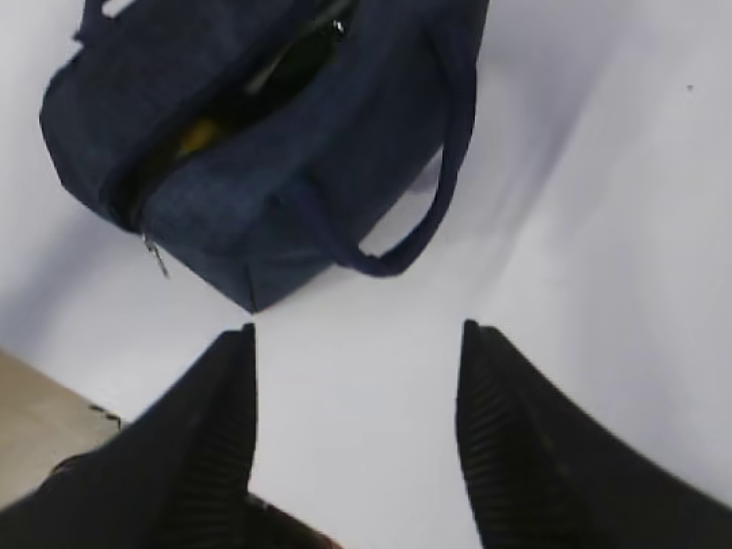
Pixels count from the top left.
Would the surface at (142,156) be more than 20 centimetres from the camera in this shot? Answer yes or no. yes
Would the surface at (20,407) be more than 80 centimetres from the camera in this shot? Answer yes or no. yes
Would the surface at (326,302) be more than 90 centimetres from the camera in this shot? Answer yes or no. no
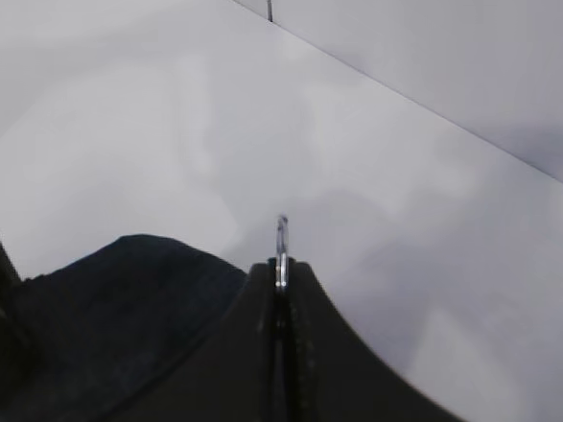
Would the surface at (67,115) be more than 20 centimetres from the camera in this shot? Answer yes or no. yes
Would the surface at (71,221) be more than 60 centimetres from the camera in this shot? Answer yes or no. no
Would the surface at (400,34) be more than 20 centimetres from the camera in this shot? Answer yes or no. yes
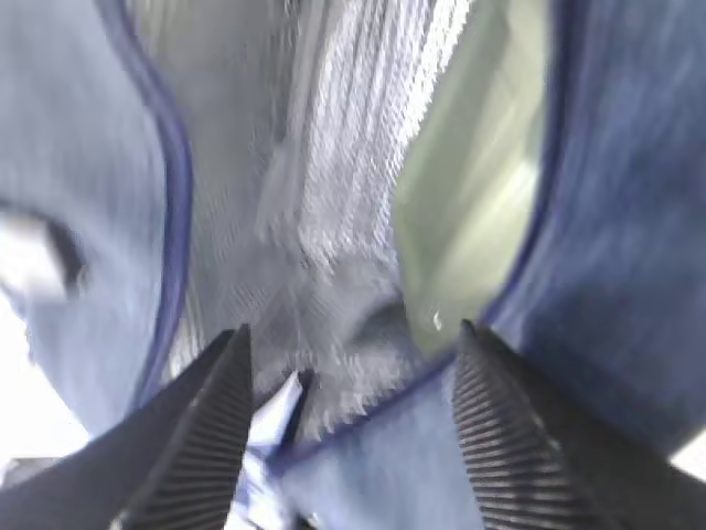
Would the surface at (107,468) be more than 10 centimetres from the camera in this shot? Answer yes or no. no
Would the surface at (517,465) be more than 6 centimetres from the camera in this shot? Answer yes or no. yes
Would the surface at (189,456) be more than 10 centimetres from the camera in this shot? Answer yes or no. no
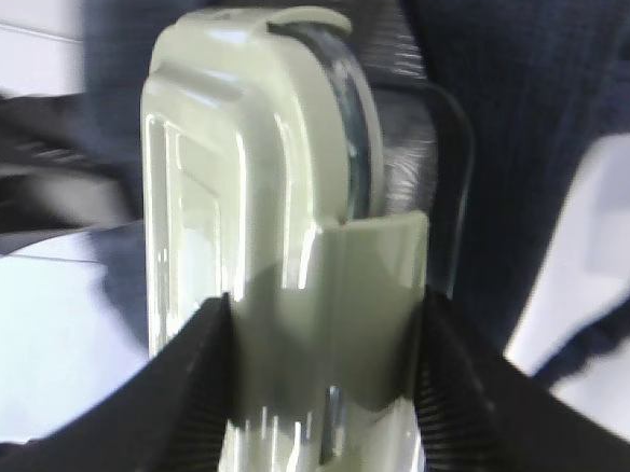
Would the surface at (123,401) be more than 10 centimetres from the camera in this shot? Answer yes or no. no
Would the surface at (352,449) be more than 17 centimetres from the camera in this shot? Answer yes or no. no
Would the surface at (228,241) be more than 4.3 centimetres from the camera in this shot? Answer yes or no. yes
